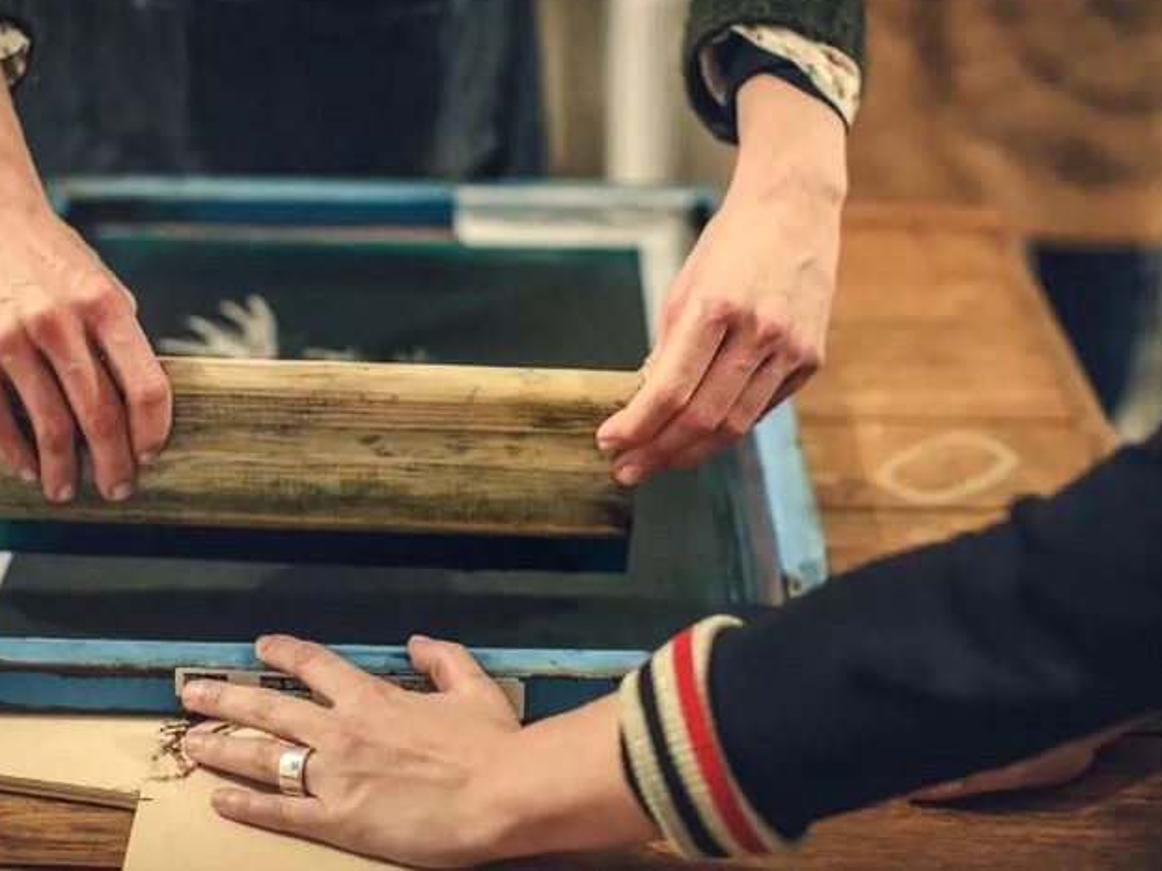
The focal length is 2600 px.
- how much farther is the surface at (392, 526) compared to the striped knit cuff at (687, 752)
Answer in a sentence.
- Taking the striped knit cuff at (687, 752) as the reference, the surface at (392, 526) is farther away by 0.20 m.
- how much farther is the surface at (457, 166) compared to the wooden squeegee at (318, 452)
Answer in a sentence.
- Taking the wooden squeegee at (318, 452) as the reference, the surface at (457, 166) is farther away by 0.46 m.
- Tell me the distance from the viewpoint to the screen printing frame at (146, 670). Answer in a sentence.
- In this image, the depth of the screen printing frame at (146, 670) is roughly 1.22 m.
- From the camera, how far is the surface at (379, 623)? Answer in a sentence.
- The estimated depth of the surface at (379, 623) from the camera is 1.28 m.
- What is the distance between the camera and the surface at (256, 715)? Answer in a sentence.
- By my estimate, the surface at (256, 715) is 1.19 m from the camera.
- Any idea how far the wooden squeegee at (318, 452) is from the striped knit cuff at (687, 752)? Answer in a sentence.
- Taking depth into account, the wooden squeegee at (318, 452) and the striped knit cuff at (687, 752) are 0.27 m apart.
